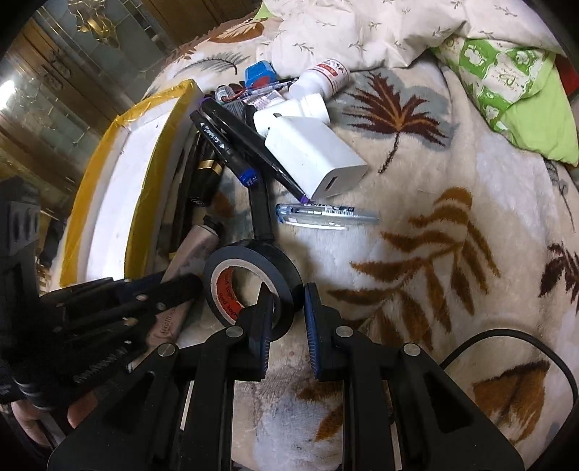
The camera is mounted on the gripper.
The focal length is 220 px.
Between the spot at x=106, y=166 and the spot at x=362, y=65, the lens is nearest to the spot at x=362, y=65.
The spot at x=267, y=301 is at a depth of 10.2cm.
Seen from the camera, the spot at x=321, y=419 lies at a depth of 11.7cm.
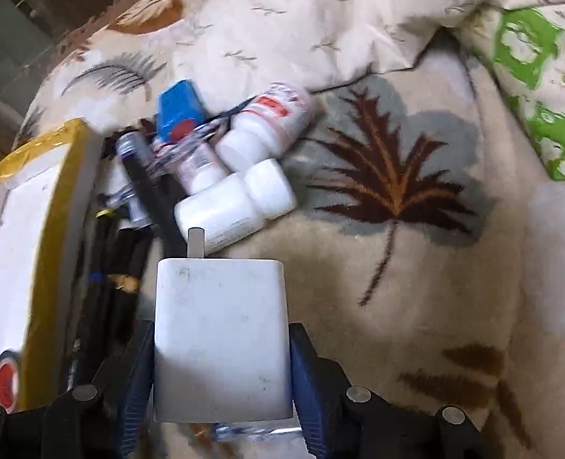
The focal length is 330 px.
Between the spot at x=130, y=222 and the spot at x=439, y=339, the lens is nearest to the spot at x=439, y=339.
The spot at x=488, y=287 is at a depth of 13.1cm.
Seen from the camera, the spot at x=209, y=210 lies at a depth of 16.5cm.
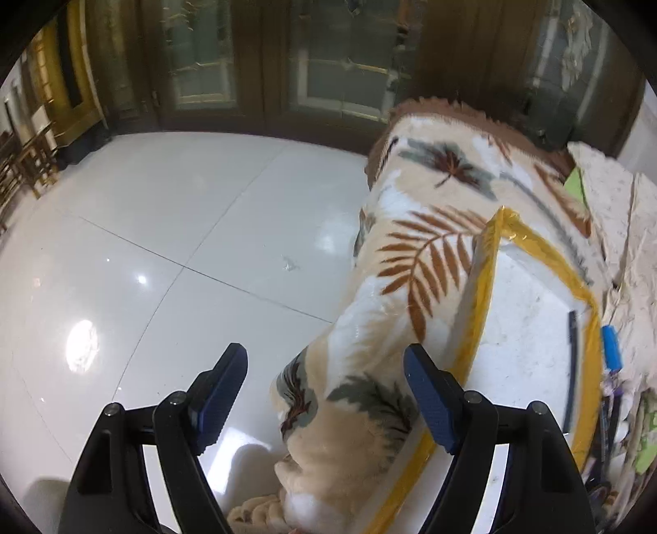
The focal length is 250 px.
Between the spot at x=405, y=189 and the spot at x=300, y=224, the lens is nearest to the spot at x=405, y=189.
The spot at x=392, y=198 is at a depth of 26.7cm.
Seen from the camera, the spot at x=391, y=270 lies at a depth of 21.2cm.
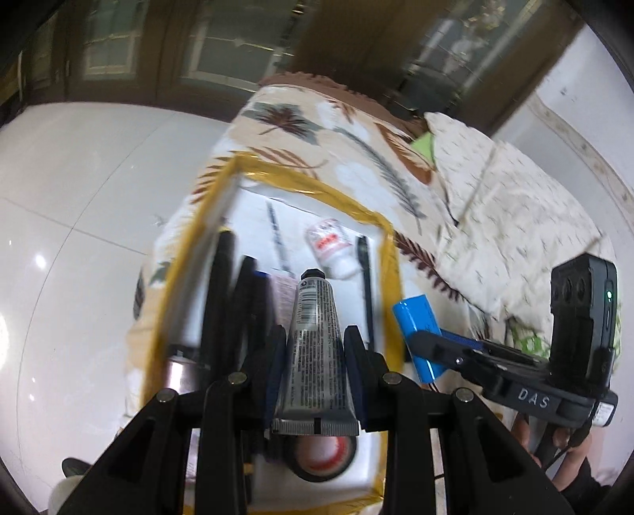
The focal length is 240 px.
Between the spot at x=248, y=276 and the spot at x=309, y=380, the lens is nearest to the spot at x=309, y=380.
The spot at x=281, y=471 is at a depth of 13.5cm.
Seen from the camera, the spot at x=419, y=197 lies at a depth of 39.8cm.
